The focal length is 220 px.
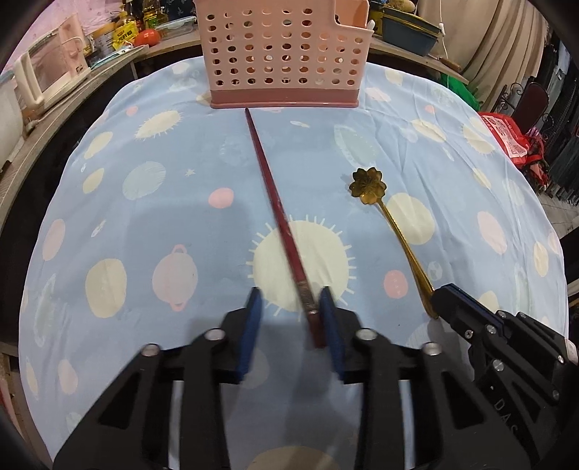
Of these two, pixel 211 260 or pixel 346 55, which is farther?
pixel 346 55

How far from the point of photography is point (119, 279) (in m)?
0.124

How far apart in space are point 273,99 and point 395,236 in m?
0.200

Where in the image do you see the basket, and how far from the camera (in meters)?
(286, 54), 0.175 meters

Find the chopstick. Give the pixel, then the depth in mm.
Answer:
(279, 213), 153 mm

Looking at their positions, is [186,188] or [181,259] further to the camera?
[186,188]

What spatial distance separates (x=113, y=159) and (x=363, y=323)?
0.954 feet

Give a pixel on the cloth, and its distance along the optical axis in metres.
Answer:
(152, 231), 0.144 metres

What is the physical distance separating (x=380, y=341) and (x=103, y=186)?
10.26 inches

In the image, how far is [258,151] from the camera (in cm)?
18.4

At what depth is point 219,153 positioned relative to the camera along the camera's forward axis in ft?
0.606

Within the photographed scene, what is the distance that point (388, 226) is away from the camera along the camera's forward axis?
15.4 cm

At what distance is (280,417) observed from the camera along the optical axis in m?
0.091

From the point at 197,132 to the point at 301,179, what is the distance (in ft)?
0.419

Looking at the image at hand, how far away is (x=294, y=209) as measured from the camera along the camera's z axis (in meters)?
0.157

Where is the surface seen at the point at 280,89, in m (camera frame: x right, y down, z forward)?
(-0.010, -0.165, 0.213)

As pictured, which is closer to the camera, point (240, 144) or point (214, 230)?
point (214, 230)

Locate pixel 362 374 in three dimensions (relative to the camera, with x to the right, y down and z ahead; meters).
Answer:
(0.025, 0.049, 0.064)

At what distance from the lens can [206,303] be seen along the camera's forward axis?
123 mm

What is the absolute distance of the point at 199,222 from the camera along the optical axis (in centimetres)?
15.0
